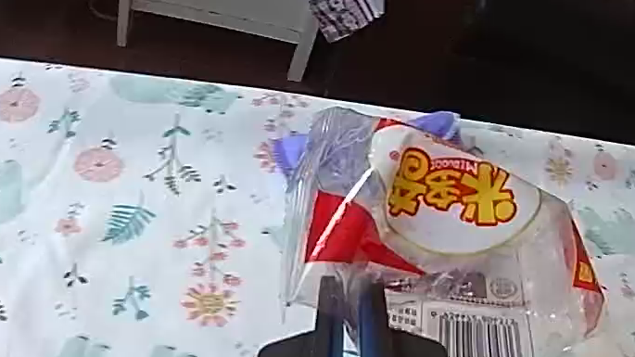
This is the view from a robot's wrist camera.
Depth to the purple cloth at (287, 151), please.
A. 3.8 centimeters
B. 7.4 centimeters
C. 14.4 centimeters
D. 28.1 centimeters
D. 28.1 centimeters
